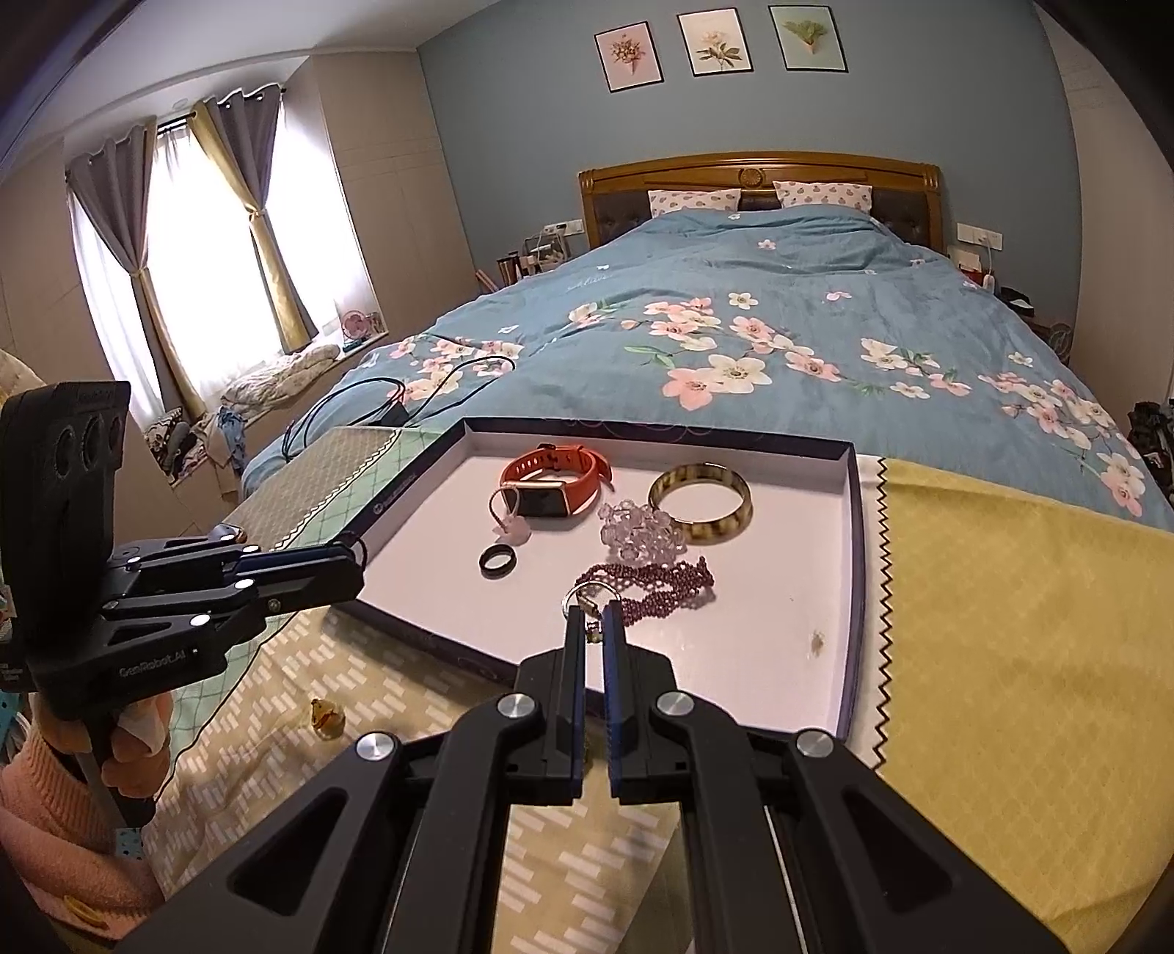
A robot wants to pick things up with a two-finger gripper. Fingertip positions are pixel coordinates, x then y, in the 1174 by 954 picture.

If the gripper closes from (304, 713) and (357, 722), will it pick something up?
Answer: Yes

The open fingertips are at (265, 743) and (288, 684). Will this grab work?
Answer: No

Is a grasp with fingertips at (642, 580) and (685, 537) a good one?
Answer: No

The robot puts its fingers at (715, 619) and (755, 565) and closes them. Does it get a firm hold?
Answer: No

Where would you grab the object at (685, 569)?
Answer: [[655, 556], [732, 599]]

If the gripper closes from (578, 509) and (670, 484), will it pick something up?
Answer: No

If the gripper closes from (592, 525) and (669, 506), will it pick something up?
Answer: Yes

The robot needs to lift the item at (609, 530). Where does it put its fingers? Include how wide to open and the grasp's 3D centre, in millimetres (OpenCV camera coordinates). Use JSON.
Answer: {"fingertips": [[621, 495], [699, 553]], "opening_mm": 71, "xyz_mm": [39, 8, 259]}

